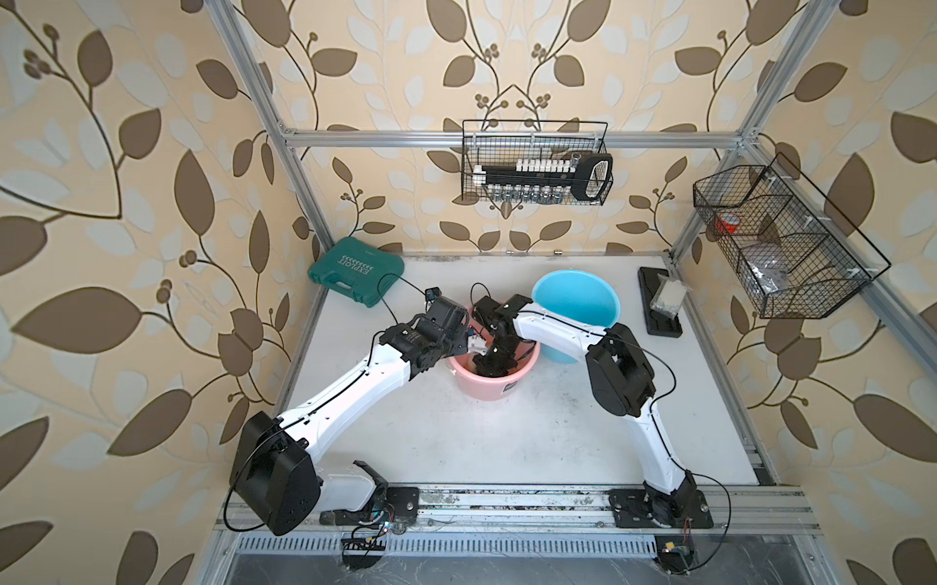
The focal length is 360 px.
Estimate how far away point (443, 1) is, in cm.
73.6
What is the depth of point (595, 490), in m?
0.783
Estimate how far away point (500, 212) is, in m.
1.137
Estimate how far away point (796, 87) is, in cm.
80.1
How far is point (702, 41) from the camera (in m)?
0.781
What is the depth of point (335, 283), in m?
1.130
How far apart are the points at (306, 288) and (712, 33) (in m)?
1.213
